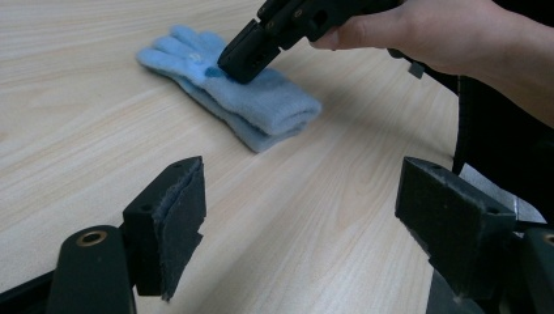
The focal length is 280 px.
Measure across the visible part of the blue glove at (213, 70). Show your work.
Actual size ≈ 13.0 cm
Opposite edges: (168, 35), (295, 134)
Size in pixels = √((295 - 168)² + (134 - 35)²) = 161 px
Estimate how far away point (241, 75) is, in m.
0.20
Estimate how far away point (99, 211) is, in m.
0.14
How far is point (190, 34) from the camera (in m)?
0.23
